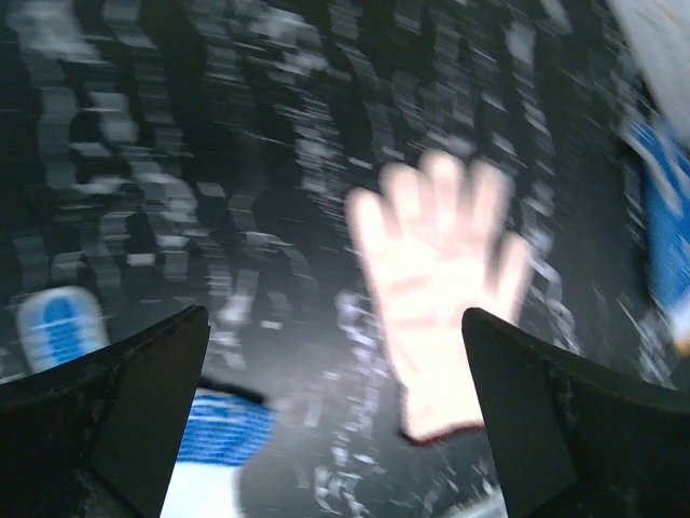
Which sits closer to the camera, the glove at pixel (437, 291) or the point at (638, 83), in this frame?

Should be the glove at pixel (437, 291).

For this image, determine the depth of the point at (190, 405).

It's 5.3in away.

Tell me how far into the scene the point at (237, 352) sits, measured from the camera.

10.9in or so.

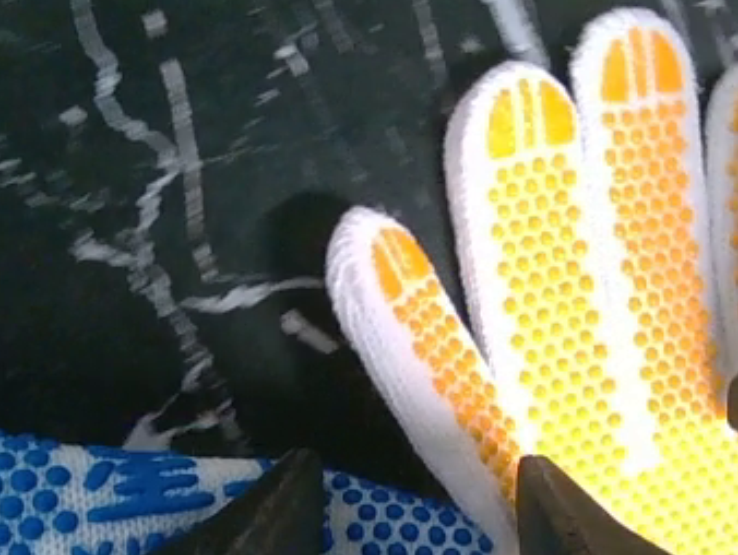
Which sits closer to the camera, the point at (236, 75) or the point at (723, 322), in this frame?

Should be the point at (236, 75).

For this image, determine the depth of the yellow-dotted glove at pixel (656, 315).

It's 6.8in away.

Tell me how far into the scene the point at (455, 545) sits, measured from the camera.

5.7in or so.

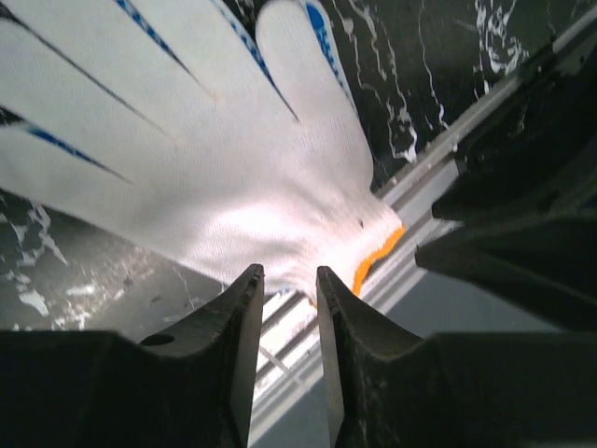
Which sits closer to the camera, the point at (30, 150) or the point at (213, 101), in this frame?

Should be the point at (30, 150).

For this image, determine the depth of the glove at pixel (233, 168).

It's 7.4in away.

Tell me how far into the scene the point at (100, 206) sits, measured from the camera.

6.6in or so.

